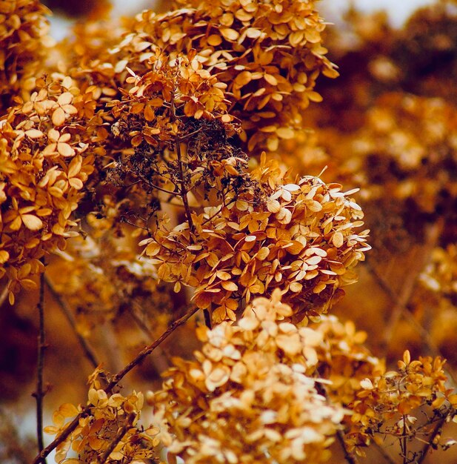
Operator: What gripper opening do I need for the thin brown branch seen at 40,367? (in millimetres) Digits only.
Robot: 5
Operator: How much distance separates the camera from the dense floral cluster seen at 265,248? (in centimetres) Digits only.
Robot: 49.7
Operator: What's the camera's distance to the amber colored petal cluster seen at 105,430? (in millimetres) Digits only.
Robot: 525
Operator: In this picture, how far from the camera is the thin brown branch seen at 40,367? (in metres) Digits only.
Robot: 0.629
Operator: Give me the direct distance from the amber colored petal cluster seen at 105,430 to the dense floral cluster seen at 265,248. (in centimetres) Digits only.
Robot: 17.0
